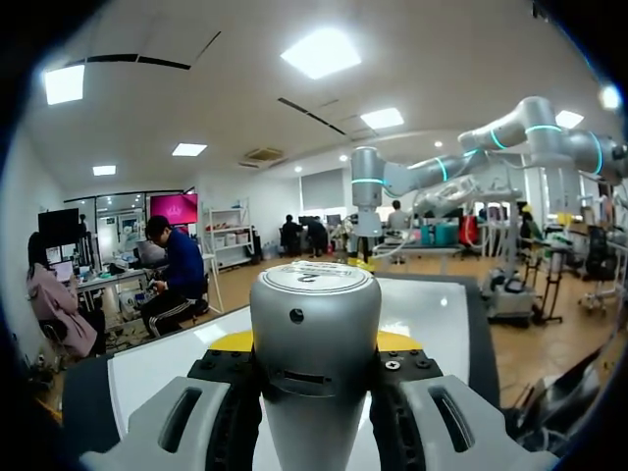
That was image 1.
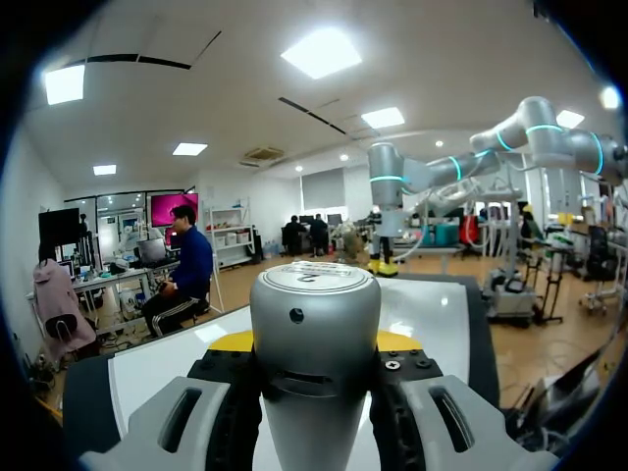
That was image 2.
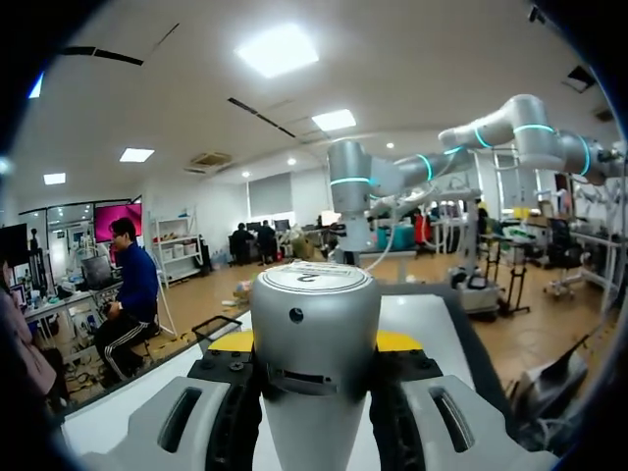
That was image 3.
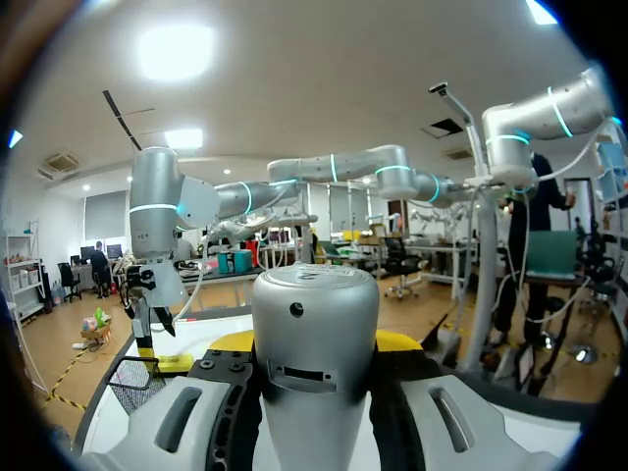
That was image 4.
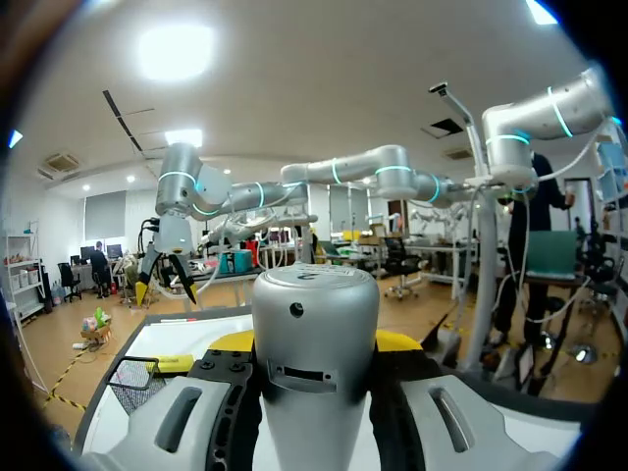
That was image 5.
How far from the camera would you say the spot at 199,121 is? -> 7 ft
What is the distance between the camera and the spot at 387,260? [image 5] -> 11 ft
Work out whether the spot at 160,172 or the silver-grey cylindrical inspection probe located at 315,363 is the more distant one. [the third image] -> The spot at 160,172
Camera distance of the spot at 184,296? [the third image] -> 10 ft
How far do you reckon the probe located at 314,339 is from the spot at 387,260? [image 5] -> 11 ft
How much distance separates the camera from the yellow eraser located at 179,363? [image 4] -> 1 ft
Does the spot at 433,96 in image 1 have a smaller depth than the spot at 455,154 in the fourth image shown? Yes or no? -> Yes
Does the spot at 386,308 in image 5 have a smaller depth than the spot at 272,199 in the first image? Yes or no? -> Yes
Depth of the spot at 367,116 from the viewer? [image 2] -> 9 ft
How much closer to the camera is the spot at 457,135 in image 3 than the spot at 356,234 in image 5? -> 15 ft
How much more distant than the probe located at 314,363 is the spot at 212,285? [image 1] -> 11 ft
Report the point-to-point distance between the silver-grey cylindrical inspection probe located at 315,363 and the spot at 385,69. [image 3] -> 9 ft
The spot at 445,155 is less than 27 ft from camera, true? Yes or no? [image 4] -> Yes
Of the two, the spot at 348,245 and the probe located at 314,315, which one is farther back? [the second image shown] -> The spot at 348,245
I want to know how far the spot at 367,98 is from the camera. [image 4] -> 7 ft
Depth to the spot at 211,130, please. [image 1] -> 9 ft
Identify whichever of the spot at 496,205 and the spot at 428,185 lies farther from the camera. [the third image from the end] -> The spot at 496,205
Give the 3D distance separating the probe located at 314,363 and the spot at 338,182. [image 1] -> 19 ft
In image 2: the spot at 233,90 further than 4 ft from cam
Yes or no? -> Yes
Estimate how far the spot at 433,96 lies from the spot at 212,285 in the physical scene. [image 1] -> 16 ft
